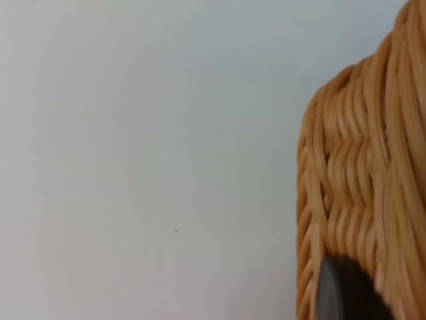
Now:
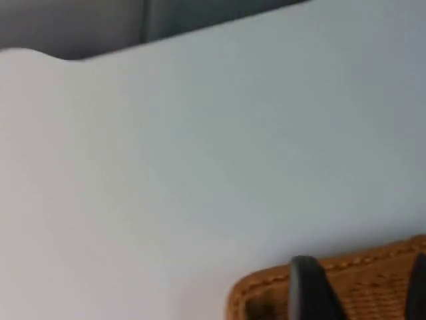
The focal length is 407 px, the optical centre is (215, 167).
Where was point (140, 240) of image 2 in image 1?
[231, 15]
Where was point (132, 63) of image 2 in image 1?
out of view
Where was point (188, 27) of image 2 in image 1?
out of view
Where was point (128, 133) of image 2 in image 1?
out of view
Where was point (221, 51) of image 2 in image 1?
out of view
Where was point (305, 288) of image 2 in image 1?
on the gripper
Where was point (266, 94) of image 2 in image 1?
out of view
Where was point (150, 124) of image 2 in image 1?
out of view
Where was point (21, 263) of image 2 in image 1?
out of view
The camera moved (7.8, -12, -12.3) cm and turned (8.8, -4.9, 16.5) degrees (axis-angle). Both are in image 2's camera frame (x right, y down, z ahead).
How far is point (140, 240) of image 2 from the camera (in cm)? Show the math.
In image 1: (231, 15)
Lens distortion: small
With the camera's turn undone = (231, 15) rotated by (-8.8, 4.9, -16.5) degrees = (231, 79)
Parallax in y = 79 - 240 = -161 px
Pixels from centre = 79 - 167 = -88 px
Depth = (focal length × move down - pixels from centre × move ahead) / parallax = (407 × (-12) - (-88) × (-12.3)) / (-161) = (-4884 - 1082.4) / (-161) = -5966.4 / (-161) = 37.1 cm
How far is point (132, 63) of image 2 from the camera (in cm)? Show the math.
In image 1: out of view, so can't triangulate
Estimated depth ≈ 43.1 cm
